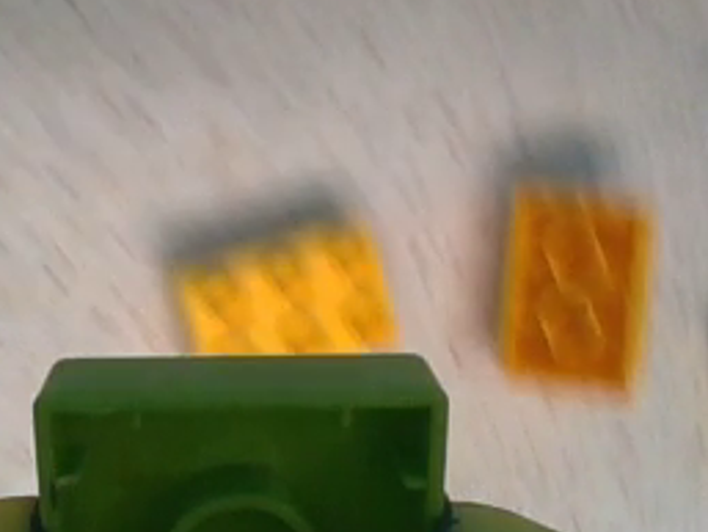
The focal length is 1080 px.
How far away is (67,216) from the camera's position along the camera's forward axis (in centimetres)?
24.3

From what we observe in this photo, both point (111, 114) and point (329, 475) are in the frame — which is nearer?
point (329, 475)

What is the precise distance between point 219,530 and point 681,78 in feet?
0.858

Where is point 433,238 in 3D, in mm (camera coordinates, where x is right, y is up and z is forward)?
(20, 8, 283)

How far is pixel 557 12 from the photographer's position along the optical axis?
0.293 meters

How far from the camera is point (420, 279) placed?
282mm

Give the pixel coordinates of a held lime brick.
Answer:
[241,483]

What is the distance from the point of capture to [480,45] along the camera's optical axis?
28.4 cm

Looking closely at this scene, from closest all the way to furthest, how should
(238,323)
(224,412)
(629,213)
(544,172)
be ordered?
(224,412), (238,323), (629,213), (544,172)

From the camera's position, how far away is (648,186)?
12.17 inches

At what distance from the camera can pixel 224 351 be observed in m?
0.241

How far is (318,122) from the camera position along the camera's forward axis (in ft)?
0.877

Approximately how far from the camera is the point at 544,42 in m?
0.292

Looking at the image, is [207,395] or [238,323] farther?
[238,323]

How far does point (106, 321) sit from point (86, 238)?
0.020 meters

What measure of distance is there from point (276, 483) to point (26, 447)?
179 mm

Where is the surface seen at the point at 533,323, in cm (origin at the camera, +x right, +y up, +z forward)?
(4.4, -1.4, 27.6)
